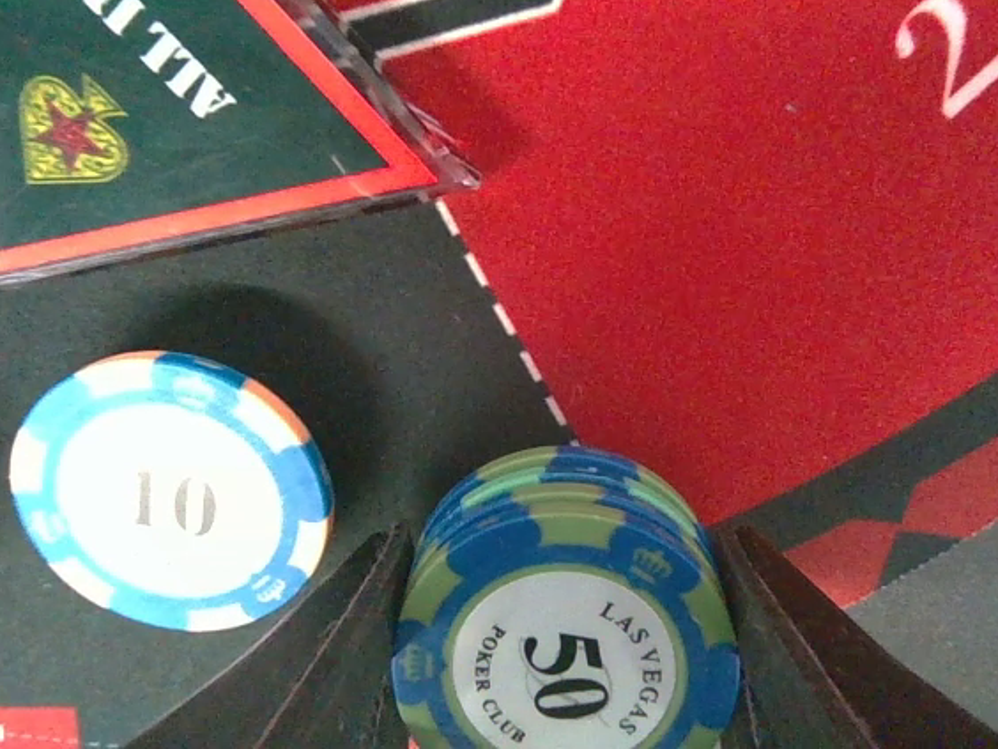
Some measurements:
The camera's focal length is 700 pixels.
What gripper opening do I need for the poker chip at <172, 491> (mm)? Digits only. 40
